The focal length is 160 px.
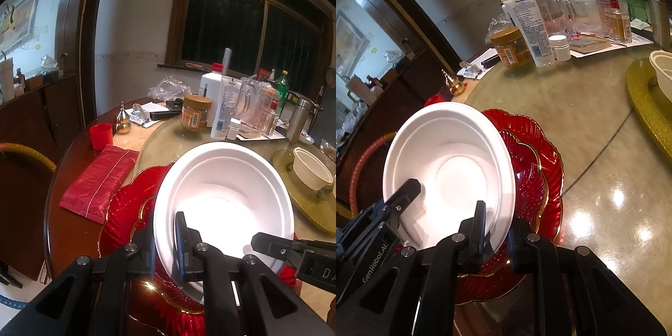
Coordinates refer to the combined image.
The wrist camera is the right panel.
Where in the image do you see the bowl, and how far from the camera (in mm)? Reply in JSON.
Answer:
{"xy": [447, 164], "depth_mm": 158}

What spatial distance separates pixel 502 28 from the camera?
44.5 centimetres

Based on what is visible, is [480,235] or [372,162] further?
[372,162]

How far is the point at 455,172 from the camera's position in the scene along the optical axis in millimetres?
154

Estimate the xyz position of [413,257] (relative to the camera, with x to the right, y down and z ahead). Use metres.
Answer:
(-0.040, 0.041, 0.058)

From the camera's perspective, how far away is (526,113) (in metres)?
0.263

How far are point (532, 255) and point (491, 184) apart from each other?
7.6cm

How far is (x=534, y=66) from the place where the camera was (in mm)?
327

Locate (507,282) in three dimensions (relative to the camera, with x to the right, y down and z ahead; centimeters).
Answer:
(0.4, 8.0, 9.4)

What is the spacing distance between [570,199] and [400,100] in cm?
116.0

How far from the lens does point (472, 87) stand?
15.41 inches

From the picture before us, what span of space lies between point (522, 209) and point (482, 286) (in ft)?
0.232

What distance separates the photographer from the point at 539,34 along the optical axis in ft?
0.706

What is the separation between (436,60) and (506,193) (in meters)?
1.517

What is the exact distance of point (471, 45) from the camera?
1.339 metres

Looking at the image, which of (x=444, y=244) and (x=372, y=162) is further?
(x=372, y=162)

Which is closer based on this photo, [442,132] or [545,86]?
[442,132]

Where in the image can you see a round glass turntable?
(601, 153)

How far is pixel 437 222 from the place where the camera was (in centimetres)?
15.2
